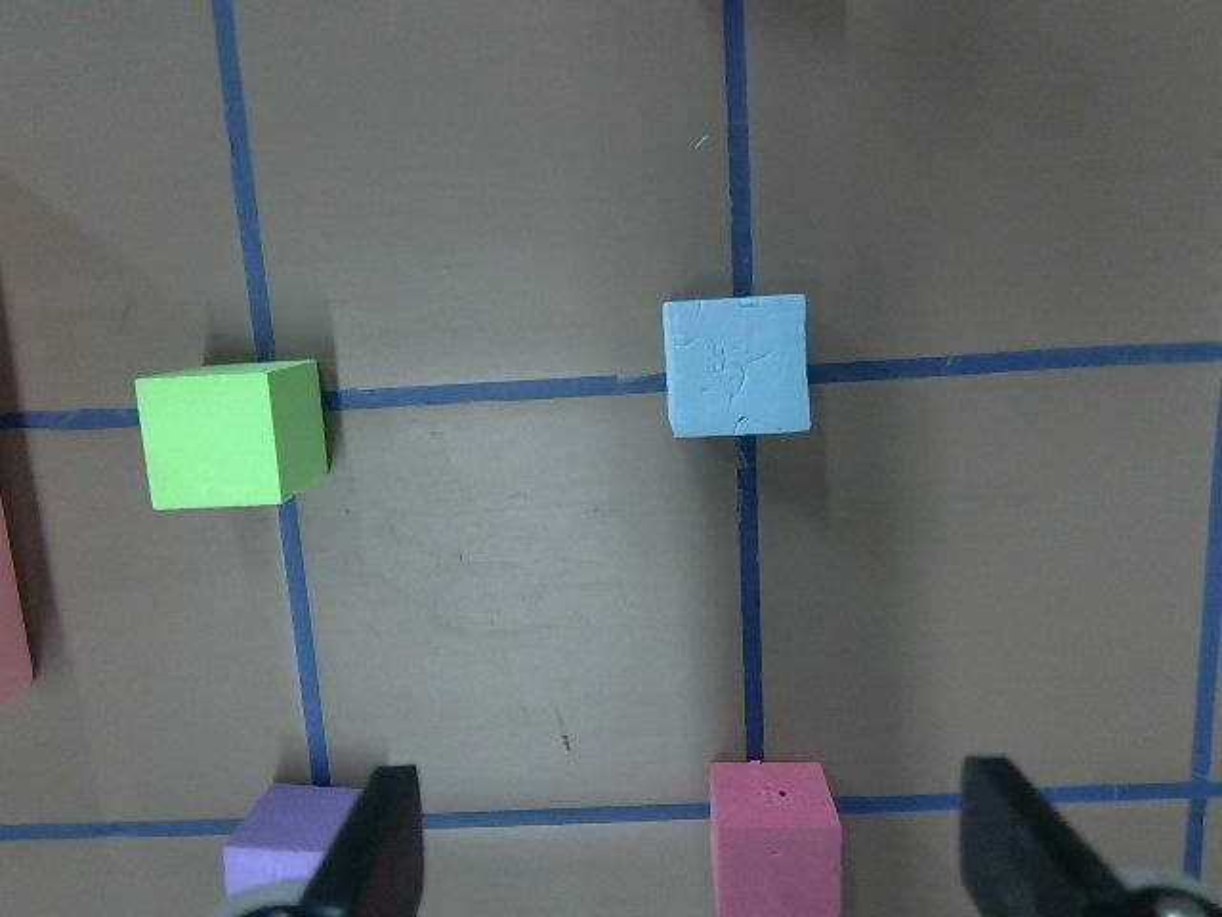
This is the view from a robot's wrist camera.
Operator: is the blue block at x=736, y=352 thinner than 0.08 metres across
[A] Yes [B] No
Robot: A
